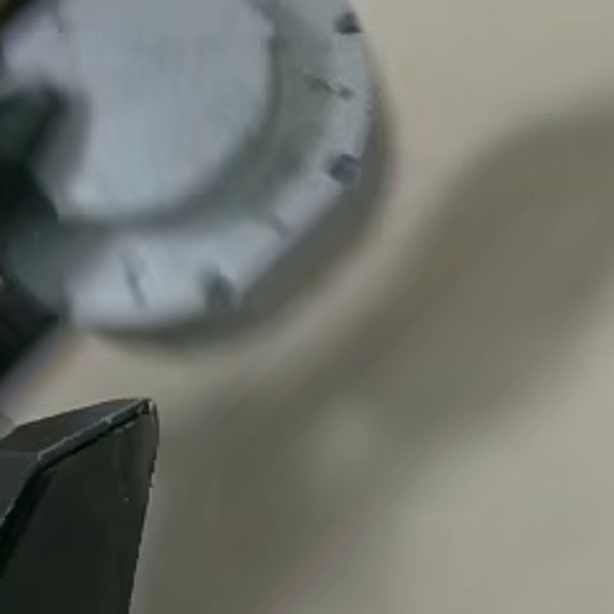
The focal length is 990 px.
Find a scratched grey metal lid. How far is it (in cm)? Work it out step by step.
Pixel: (210, 56)
Endpoints: (60, 128), (368, 144)
Size in pixels = √((368 - 60)² + (144 - 128)²) = 308 px
Actual size ≈ 5.3 cm
Distance = focal length × actual size / size in pixels = 990 × 5.3 / 308 = 17.0 cm
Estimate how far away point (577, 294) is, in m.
0.214
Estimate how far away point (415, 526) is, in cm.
20.5
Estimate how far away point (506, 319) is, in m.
0.222
